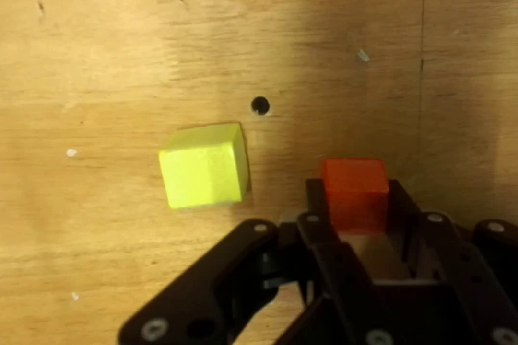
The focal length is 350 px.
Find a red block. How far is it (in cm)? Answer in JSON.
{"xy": [356, 181], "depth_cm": 15.7}
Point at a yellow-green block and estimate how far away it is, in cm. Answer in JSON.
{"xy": [202, 156], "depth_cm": 15.4}
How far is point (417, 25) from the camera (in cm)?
16.5
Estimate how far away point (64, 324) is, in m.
0.215
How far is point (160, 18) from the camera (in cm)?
16.6
